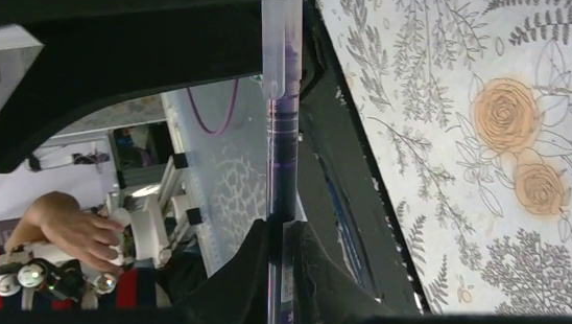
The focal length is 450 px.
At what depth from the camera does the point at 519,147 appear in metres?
0.23

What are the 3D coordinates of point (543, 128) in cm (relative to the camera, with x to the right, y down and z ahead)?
(12.5, -1.6, 21.8)

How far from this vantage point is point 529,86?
22.1 centimetres

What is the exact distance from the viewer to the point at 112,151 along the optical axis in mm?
2258

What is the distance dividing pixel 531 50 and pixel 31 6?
21.6 centimetres

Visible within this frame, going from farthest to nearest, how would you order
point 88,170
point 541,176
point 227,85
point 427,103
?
point 88,170, point 227,85, point 427,103, point 541,176

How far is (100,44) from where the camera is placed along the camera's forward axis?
0.17m

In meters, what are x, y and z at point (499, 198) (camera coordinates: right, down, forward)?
(0.117, 0.020, 0.247)

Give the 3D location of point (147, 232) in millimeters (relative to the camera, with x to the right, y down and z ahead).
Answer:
(-320, 163, 1040)

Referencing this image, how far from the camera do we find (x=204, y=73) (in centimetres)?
17.1

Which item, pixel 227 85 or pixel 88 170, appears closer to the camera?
pixel 227 85

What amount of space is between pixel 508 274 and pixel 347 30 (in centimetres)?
20.2

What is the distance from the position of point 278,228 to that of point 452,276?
201 mm

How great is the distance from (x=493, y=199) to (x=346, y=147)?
0.14 metres

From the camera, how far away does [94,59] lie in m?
0.17

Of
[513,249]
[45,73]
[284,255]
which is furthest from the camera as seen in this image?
[513,249]

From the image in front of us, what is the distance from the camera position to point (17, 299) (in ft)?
3.19

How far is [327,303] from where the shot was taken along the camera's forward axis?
0.08m

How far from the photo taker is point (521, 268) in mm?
242

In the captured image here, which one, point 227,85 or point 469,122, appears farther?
point 227,85

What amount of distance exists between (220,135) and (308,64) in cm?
27.7

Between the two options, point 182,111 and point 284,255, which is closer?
point 284,255

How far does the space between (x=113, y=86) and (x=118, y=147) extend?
2.31 meters
